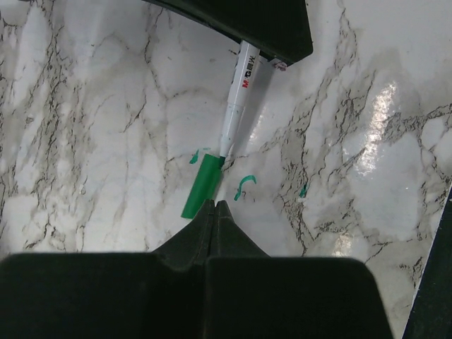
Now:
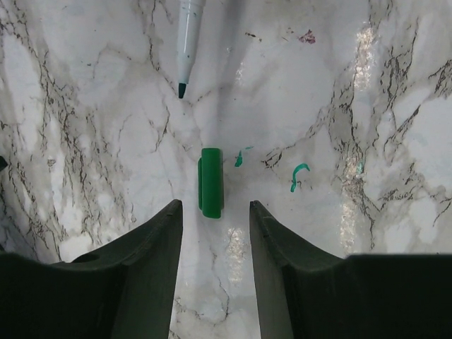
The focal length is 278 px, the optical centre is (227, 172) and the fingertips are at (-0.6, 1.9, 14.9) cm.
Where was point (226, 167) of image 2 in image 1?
[181, 162]
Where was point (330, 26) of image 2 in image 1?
[300, 61]
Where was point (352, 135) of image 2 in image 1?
[301, 160]
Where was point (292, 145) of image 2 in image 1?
[245, 156]
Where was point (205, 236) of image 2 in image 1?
[143, 224]
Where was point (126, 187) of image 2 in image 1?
[87, 159]
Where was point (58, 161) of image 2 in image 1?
[36, 120]
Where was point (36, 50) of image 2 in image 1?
[53, 23]
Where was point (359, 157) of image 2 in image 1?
[303, 181]
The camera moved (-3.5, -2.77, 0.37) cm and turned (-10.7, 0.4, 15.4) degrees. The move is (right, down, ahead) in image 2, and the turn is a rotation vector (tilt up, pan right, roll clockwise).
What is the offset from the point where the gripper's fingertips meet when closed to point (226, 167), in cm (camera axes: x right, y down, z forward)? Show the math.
Same point in image 1: (181, 162)
Lens distortion: small
Without the rotation = (181, 162) rotated by (10.7, -0.4, -15.4) degrees = (170, 123)
Parallax in x = 170 − 226 = -56 px
Pixels from centre = 170 − 227 = -57 px
Depth = (focal length × move right − pixels from centre × move ahead) ÷ parallax = (278 × (-3.5) − (-57) × 0.37) ÷ (-56) = (-973 − (-21.09)) ÷ (-56) = -951.91 ÷ (-56) = 17.0 cm
Right of the camera = (x − centre x) × depth ÷ focal length = (226 − 227) × 17.0 ÷ 278 = -0.1 cm
Down from the camera = (y − centre y) × depth ÷ focal length = (167 − 172) × 17.0 ÷ 278 = -0.3 cm
From the fingertips = (right, down, depth) − fingertips = (-0.1, -0.3, 17.0) − (-0.6, 1.9, 14.9) = (0.5, -2.2, 2.1) cm
Would closing now pinch that exact spot? no
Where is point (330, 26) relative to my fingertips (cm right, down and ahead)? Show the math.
Same point in image 1: (300, 61)
Lens distortion: small
Without the rotation = (300, 61) rotated by (10.7, -0.4, -15.4) degrees = (263, -22)
Parallax in x = 263 − 330 = -67 px
Pixels from centre = 263 − 227 = 36 px
Depth = (focal length × move right − pixels from centre × move ahead) ÷ parallax = (278 × (-3.5) − 36 × 0.37) ÷ (-67) = (-973 − 13.32) ÷ (-67) = -986.32 ÷ (-67) = 14.7 cm
Right of the camera ≈ 5.5 cm
Down from the camera ≈ -7.9 cm
From the fingertips = (right, down, depth) − fingertips = (5.5, -7.9, 14.7) − (-0.6, 1.9, 14.9) = (6.1, -9.8, -0.2) cm
Would closing now pinch that exact spot? no
